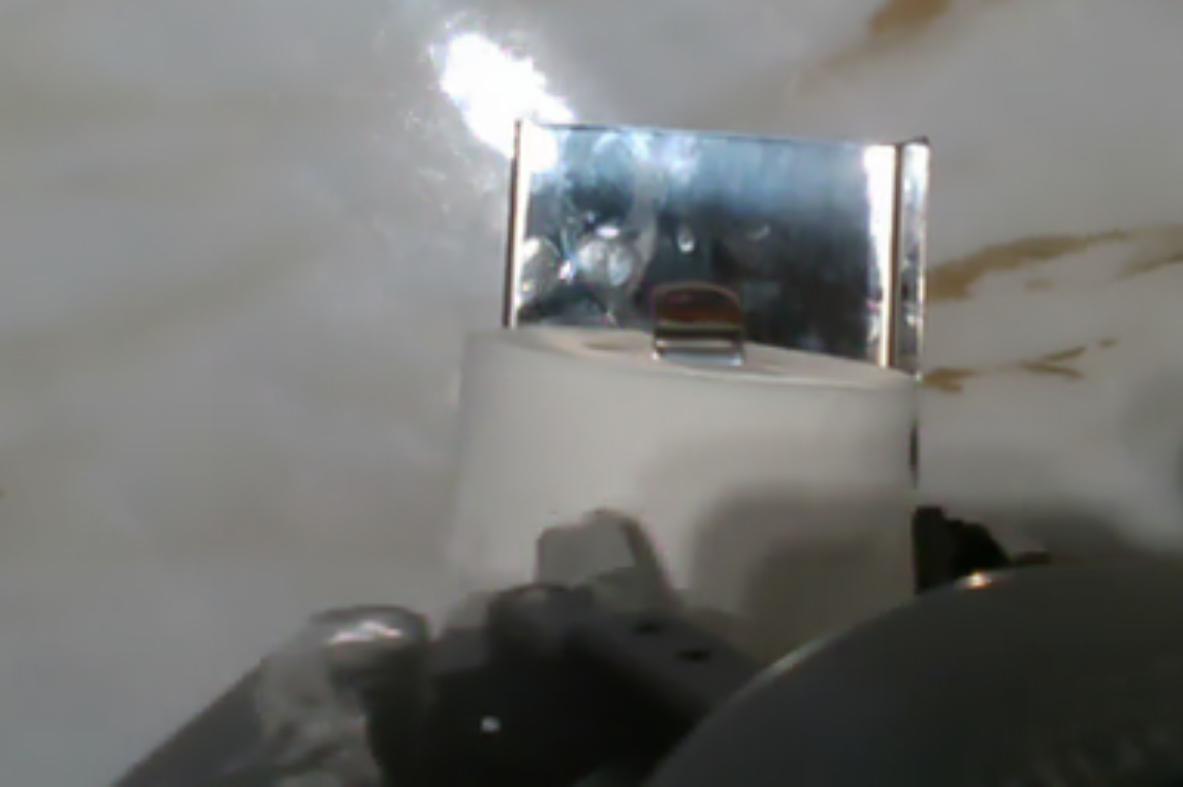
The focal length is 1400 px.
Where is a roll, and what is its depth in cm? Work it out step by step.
Pixel: (744, 457)
Opposite edges: (461, 467), (907, 514)
Span in the image = √((907 - 461)² + (514 - 467)²) = 448 px
Physical span ≈ 8.1 cm
Depth = focal length · physical span / span in the image = 1400 · 8.1 / 448 = 25.3 cm
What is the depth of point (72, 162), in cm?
36.2
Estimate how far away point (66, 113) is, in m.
0.363
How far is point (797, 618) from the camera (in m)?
0.238
